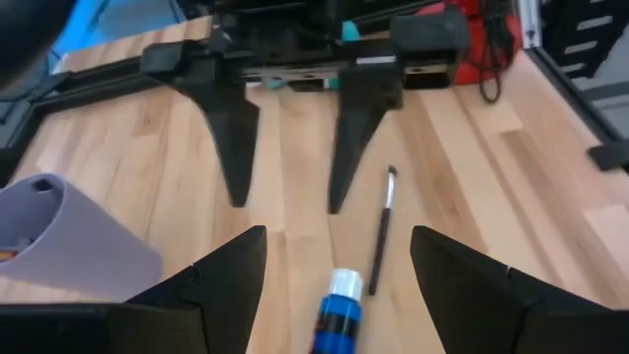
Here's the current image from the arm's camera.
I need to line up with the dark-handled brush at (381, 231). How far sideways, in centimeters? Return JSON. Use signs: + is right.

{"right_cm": 5.0}

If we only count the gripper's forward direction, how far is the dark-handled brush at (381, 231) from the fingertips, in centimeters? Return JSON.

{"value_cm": 16.5}

